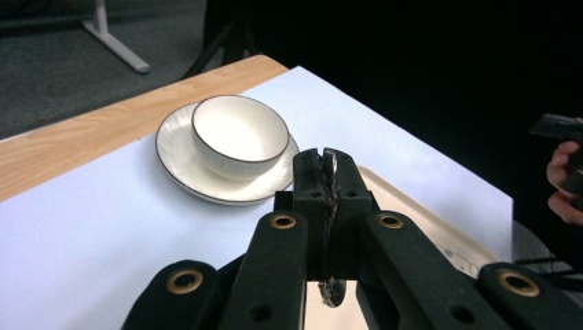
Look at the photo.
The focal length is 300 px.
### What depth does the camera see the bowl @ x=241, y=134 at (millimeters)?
I'd say 391 mm.

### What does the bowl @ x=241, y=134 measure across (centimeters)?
About 11.1 cm, judging by the image.

